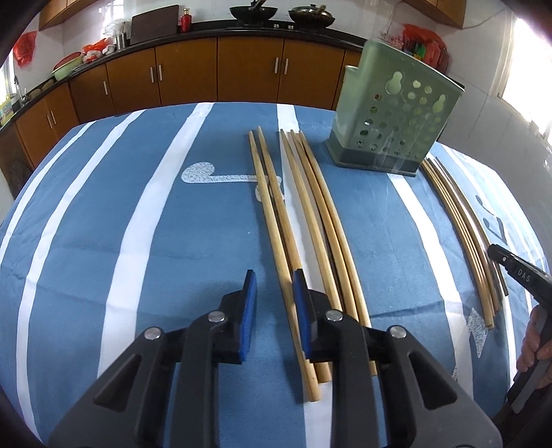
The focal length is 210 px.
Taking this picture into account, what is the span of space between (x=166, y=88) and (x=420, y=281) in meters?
1.478

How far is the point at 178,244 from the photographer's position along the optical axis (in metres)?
0.145

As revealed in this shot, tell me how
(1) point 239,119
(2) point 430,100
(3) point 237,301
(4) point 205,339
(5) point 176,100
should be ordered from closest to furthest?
(4) point 205,339 < (3) point 237,301 < (2) point 430,100 < (1) point 239,119 < (5) point 176,100

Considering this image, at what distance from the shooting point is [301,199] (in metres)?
0.182

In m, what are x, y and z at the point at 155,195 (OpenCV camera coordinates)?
(-0.109, -0.027, 0.171)

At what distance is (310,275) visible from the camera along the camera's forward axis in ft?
0.466

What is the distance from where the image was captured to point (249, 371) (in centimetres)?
9.9

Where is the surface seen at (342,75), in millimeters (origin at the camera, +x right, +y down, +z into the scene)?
(431, -963, 1063)

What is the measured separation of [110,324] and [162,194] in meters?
0.120

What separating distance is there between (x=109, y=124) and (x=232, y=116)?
0.772 feet

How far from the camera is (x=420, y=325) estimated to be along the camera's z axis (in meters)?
0.120

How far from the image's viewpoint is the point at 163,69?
88.2 centimetres

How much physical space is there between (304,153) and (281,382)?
0.216 metres

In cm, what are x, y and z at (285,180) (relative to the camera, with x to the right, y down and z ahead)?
(1.0, -4.2, 19.9)

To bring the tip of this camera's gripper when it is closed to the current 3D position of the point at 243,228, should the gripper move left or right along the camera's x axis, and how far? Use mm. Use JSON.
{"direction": "left", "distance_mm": 24}

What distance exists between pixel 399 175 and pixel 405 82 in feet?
0.418

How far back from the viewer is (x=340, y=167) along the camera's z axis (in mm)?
225

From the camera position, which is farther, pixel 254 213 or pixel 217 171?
pixel 217 171

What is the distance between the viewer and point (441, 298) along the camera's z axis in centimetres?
13.4

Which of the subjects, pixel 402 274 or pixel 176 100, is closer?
pixel 402 274

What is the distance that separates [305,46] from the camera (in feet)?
2.970

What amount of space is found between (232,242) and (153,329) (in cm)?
9.4

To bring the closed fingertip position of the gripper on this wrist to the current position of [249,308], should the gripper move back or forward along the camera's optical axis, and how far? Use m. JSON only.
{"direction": "back", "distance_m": 0.042}

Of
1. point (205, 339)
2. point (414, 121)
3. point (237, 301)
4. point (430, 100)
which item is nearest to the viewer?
point (205, 339)

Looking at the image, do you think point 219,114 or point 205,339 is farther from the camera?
point 219,114

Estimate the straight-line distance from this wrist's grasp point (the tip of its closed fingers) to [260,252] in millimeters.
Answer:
26

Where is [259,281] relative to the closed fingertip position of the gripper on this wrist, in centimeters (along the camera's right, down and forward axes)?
(-1.0, 0.2, 0.5)
